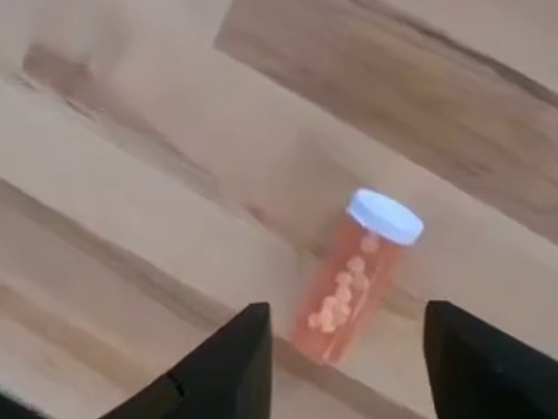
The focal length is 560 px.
The pink-red bottle seen at column 348, row 283 is how far from the camera (mm)? Answer: 216 millimeters
Is point column 286, row 111 nearer than 100 millimeters to the camera or not? Write 1 for yes and 0 for no. Answer: 0
How much farther into the scene does point column 378, row 302 lie than point column 453, row 321 (mm)? Answer: 123 millimeters
Can you tell if point column 448, row 114 is more than 290 millimeters away from the camera? Write 1 for yes and 0 for no. Answer: 0
